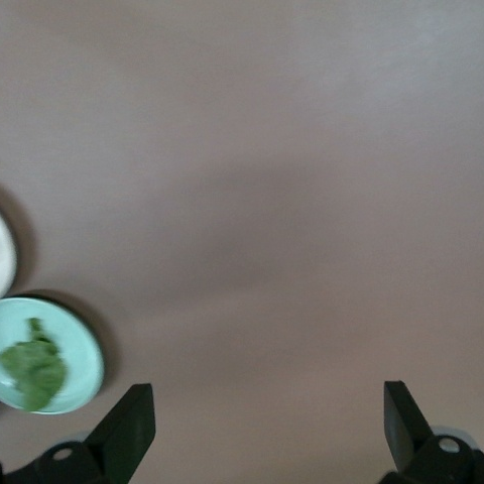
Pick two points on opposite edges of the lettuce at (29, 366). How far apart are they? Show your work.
Actual size ≈ 8.6 cm
Endpoints: (10, 376), (59, 351)
Size in the image = sqrt((59 - 10)^2 + (376 - 351)^2) = 55 px
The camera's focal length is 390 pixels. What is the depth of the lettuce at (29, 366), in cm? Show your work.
Depth = focal length * actual size / size in the image = 390 * 8.6 / 55 = 61.0 cm
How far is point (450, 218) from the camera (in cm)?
50.5
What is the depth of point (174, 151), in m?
0.495
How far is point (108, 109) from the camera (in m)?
0.482
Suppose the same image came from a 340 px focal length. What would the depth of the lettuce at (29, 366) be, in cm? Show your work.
Depth = focal length * actual size / size in the image = 340 * 8.6 / 55 = 53.2 cm
